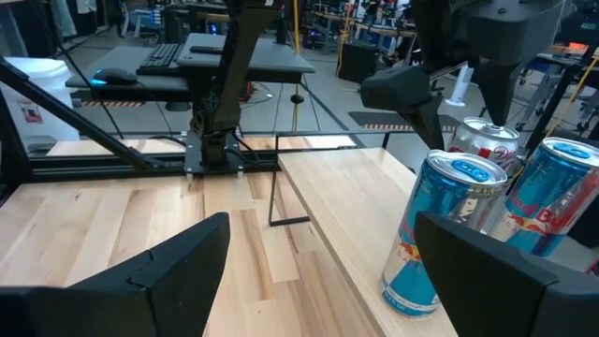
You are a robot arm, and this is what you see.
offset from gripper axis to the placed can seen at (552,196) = 21 cm right, then 6 cm down
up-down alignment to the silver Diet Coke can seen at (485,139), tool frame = 2 cm down
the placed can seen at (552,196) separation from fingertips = 26 cm
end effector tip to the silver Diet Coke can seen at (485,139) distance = 27 cm
